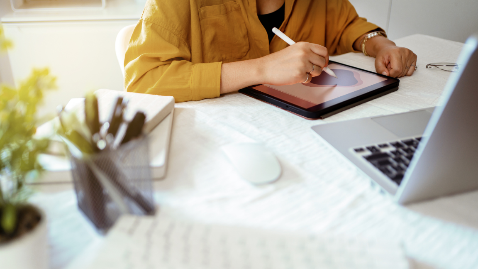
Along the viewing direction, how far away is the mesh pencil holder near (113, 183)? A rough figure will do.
It's about 42 centimetres away.
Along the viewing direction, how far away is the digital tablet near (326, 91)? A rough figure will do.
It's about 78 centimetres away.
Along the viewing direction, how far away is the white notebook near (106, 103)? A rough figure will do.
It's about 66 centimetres away.
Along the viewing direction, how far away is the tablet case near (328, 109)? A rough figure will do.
It's about 71 centimetres away.
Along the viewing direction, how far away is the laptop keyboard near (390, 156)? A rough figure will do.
It's about 54 centimetres away.
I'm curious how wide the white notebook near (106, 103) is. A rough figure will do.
Looks like 16 centimetres.
